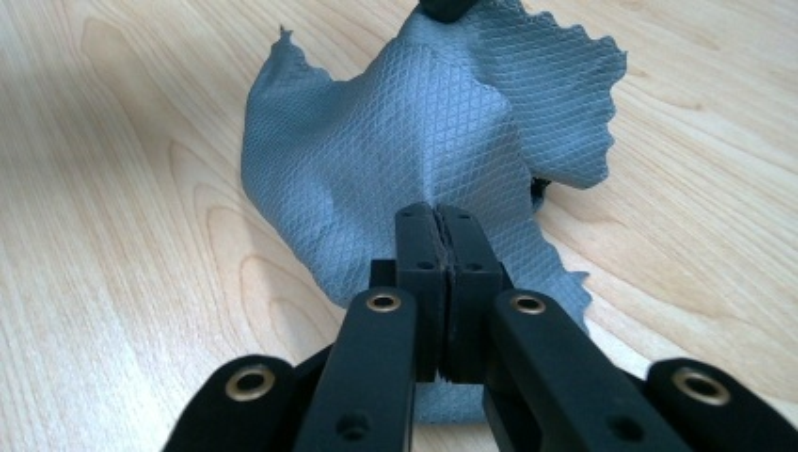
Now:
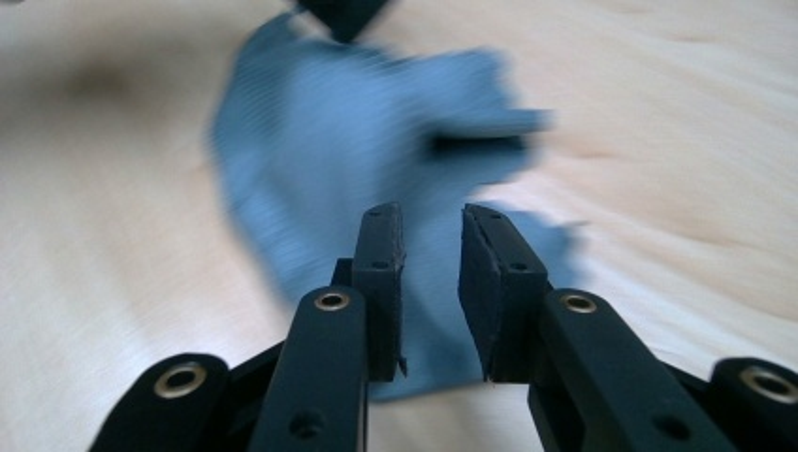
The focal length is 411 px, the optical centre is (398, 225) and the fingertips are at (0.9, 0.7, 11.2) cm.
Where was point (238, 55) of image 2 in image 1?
[248, 95]
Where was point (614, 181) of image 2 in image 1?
[619, 246]
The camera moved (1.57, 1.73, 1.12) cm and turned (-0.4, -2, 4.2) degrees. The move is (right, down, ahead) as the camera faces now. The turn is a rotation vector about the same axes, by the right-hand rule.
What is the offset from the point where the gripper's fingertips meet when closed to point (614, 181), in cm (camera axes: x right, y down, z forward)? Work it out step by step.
Match in image 1: (619, 246)
Lens distortion: small
With the camera's turn undone = (619, 246) rotated by (0.4, 2, -4.2) degrees = (639, 226)
Parallax in y = 226 - 181 = 45 px
Pixels from centre = 226 - 225 = 1 px
Depth = (focal length × move down - pixels from centre × move ahead) / parallax = (411 × 1.73 - 1 × 1.12) / 45 = (711.03 - 1.12) / 45 = 709.91 / 45 = 15.8 cm
Right of the camera = (x - centre x) × depth / focal length = (614 - 398) × 15.8 / 411 = 8.3 cm
Down from the camera = (y - centre y) × depth / focal length = (181 - 225) × 15.8 / 411 = -1.7 cm
Offset = (right, down, depth) - fingertips = (8.3, -1.7, 15.8) - (0.9, 0.7, 11.2) = (7.4, -2.4, 4.6) cm
Is that point where the fingertips would close? no
